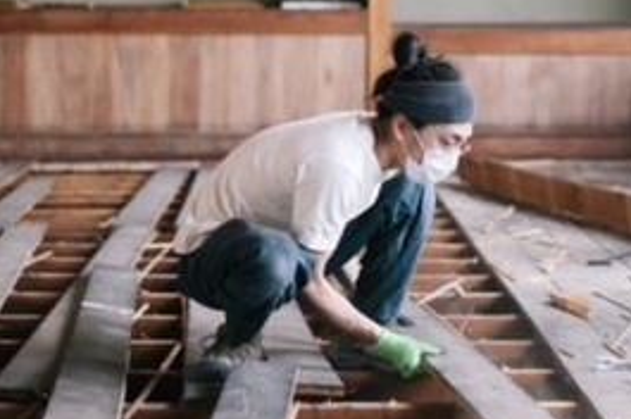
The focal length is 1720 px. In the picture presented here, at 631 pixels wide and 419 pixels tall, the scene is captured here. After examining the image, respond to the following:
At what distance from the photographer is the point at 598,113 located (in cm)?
879

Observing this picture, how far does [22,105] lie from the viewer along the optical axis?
29.0 feet

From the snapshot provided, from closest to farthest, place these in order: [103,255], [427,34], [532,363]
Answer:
[532,363], [103,255], [427,34]

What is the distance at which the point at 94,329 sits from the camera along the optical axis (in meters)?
4.34

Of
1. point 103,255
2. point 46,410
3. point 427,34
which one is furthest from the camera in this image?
point 427,34

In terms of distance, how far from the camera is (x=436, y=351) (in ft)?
13.2

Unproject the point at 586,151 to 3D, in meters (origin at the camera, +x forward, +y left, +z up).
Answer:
(8.79, -1.39, 0.30)

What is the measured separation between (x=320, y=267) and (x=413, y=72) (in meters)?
0.50

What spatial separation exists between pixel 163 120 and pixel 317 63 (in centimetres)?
84

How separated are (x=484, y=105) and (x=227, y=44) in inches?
53.0

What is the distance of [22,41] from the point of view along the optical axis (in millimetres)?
8826

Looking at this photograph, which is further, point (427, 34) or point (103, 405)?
point (427, 34)

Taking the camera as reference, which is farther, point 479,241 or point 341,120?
point 479,241

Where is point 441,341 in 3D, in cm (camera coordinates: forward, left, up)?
(426, -31, -33)

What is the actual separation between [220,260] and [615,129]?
17.6 ft

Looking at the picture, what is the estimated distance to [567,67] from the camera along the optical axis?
8.76 m

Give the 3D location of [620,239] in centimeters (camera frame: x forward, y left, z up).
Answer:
(626, -111, -11)

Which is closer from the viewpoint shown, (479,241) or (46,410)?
(46,410)

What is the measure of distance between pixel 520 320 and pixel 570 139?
4.12m

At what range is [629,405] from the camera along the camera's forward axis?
379 cm

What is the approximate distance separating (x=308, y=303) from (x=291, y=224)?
0.18 m

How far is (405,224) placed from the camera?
4.19 m

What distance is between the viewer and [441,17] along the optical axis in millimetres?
9681
